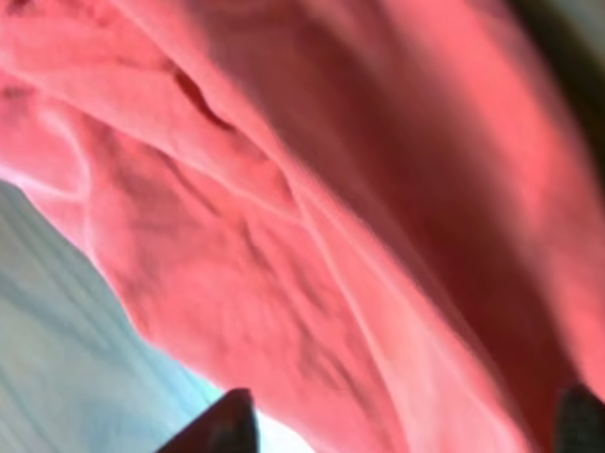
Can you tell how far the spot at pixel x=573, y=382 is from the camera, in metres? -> Looks like 0.144 m.
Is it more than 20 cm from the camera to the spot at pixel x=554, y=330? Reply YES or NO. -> NO
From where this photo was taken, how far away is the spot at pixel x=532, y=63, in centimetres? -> The camera is 15.2 cm from the spot at pixel x=532, y=63.
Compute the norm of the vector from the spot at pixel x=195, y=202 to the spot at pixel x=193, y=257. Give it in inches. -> It's about 0.7 in.
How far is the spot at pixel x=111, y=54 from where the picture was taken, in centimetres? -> The spot at pixel x=111, y=54 sits about 19.7 cm away.
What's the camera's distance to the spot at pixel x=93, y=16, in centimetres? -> About 19.9 cm from the camera.
